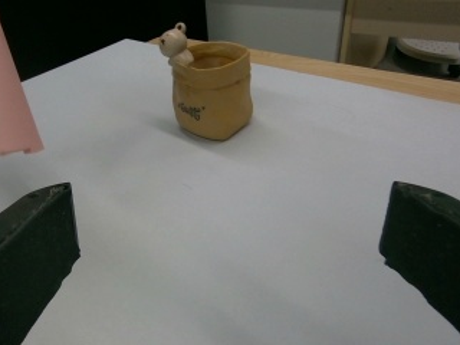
To grasp the small tan cup near (212, 85), what opening width is needed in cm?
=> 7.5 cm
depth from camera for the pink vented hairbrush near (15, 132)
Report lengths in cm.
=> 20.4 cm
In three-dimensional space, how far apart are the pink vented hairbrush near (15, 132) and the small tan cup near (212, 85) in cm?
=> 16.0 cm
